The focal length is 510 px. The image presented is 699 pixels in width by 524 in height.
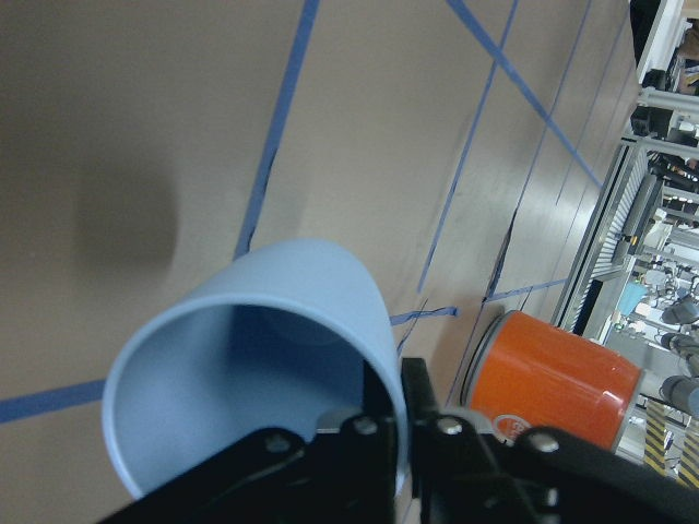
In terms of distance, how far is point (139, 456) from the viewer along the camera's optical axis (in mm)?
139

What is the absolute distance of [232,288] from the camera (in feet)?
0.424

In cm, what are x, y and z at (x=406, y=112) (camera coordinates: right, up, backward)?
(3.2, 9.7, -33.6)

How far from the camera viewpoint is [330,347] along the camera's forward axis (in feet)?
0.750

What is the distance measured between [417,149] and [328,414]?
0.276m

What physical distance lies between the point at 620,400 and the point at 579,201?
0.519m

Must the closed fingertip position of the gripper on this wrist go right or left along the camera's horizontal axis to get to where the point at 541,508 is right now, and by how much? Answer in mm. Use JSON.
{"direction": "right", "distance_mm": 25}

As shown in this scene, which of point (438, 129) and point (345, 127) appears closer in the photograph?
point (345, 127)

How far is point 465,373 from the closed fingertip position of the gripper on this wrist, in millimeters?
603

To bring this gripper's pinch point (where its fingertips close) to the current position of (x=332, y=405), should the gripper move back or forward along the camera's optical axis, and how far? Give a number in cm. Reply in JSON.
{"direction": "forward", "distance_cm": 3.6}

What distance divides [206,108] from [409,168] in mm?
189

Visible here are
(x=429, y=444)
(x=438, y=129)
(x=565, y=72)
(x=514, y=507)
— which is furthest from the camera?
(x=565, y=72)

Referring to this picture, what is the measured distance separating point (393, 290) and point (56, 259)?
0.913ft

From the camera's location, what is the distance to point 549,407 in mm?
668

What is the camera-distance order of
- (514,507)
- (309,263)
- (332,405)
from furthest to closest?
(332,405) > (309,263) > (514,507)

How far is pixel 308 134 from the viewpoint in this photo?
0.262 m

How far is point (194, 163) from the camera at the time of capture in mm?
208

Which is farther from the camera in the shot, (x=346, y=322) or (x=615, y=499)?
(x=346, y=322)

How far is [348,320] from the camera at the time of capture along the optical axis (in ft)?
0.447

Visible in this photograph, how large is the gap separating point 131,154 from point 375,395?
0.125 meters

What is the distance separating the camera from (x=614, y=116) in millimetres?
1026

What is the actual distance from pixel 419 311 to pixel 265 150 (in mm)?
284

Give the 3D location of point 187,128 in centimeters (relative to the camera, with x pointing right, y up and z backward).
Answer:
(-6.7, 5.2, -19.9)

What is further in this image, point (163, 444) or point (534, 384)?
point (534, 384)

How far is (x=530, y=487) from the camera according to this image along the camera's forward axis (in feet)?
0.331

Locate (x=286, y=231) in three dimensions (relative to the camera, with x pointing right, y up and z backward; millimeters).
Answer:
(-38, 15, -274)

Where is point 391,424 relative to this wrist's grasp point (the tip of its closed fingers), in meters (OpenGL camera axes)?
(-0.004, 0.001, 0.041)
